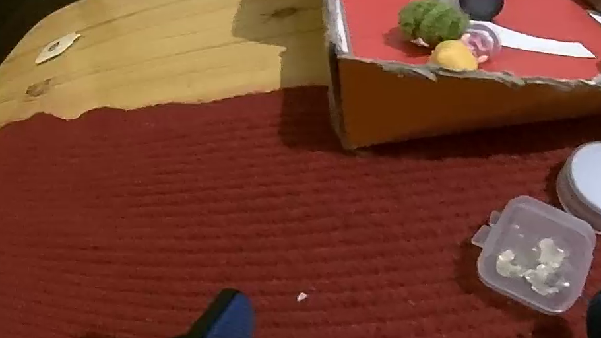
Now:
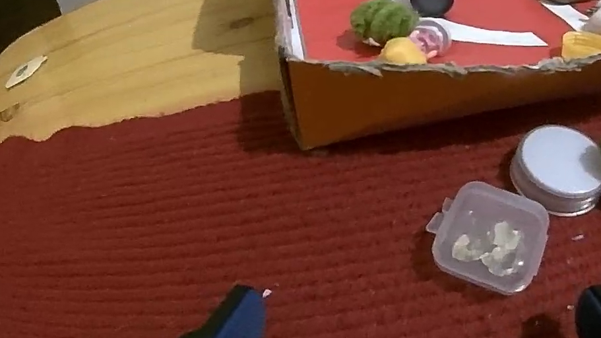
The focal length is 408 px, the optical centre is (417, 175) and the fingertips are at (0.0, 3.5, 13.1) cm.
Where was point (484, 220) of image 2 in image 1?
[530, 235]
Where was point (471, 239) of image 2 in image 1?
[516, 254]
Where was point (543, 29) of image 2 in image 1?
[592, 40]
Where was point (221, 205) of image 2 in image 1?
[262, 201]
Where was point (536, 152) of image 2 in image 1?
[584, 168]
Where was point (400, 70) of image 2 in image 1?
[455, 76]
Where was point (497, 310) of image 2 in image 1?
[538, 329]
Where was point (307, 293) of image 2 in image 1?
[346, 299]
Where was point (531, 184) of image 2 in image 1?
[578, 201]
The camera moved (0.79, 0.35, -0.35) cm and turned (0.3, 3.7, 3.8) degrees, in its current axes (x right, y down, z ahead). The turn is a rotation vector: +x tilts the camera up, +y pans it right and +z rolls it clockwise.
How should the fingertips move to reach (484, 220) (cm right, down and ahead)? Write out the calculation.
Same point in image 1: (530, 235)
Lens distortion: too large to triangulate
Estimated depth ≈ 13.3 cm
Right of the camera = (x − centre x) × depth / focal length = (484 − 417) × 13.3 / 408 = 2.2 cm
Down from the camera = (y − centre y) × depth / focal length = (220 − 175) × 13.3 / 408 = 1.5 cm
Offset = (right, down, depth) − fingertips = (2.2, 1.5, 13.3) − (0.0, 3.5, 13.1) = (2.2, -2.0, 0.2) cm
If I closed now, would that point be between the fingertips? no
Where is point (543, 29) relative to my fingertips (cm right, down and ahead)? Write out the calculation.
Same point in image 1: (592, 40)
Lens distortion: too large to triangulate
Estimated depth ≈ 23.5 cm
Right of the camera ≈ 7.9 cm
Down from the camera ≈ -9.2 cm
Offset = (right, down, depth) − fingertips = (7.9, -9.2, 23.5) − (0.0, 3.5, 13.1) = (7.9, -12.7, 10.4) cm
If I closed now, would that point be between the fingertips? no
